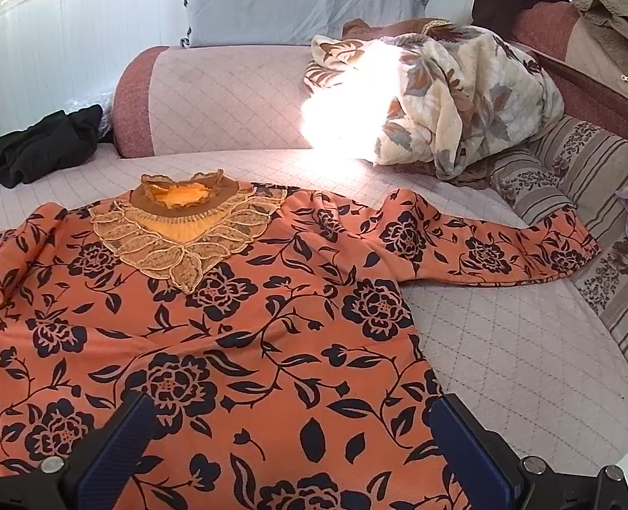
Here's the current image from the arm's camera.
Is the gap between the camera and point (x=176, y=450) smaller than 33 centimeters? yes
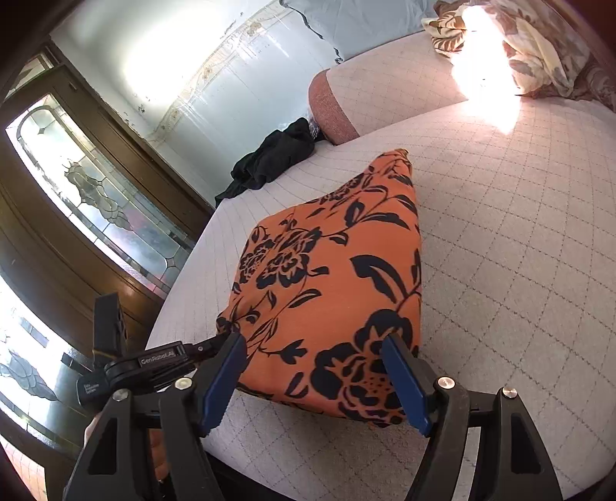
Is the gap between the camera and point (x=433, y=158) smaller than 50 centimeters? yes
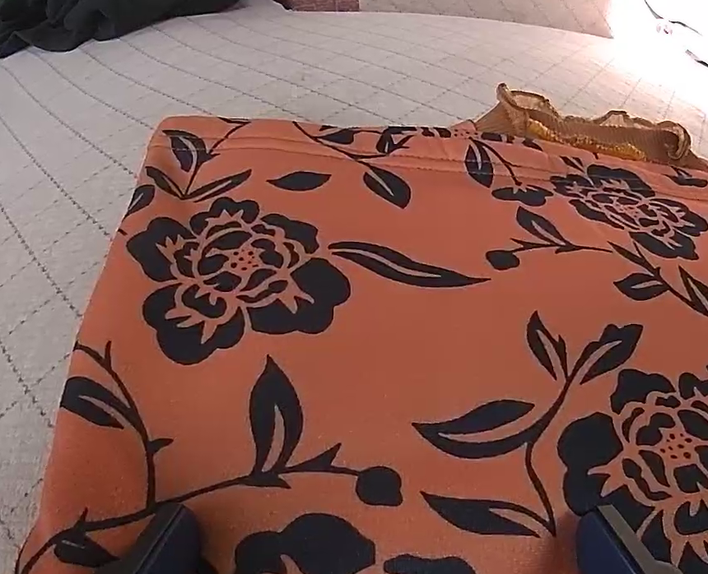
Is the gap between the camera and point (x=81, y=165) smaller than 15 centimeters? no
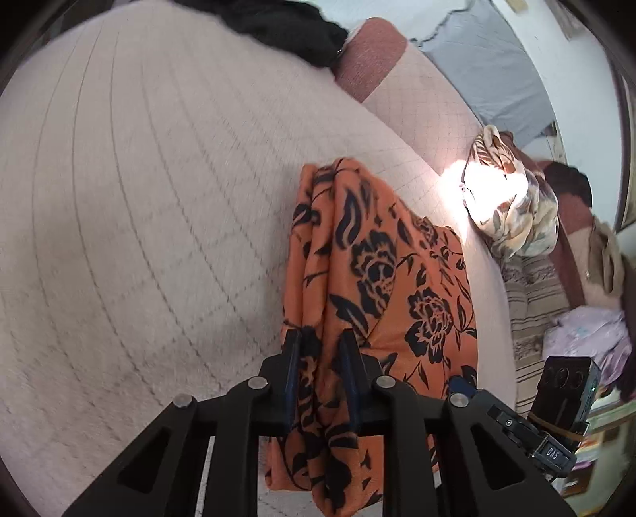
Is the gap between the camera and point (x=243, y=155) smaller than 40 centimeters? yes
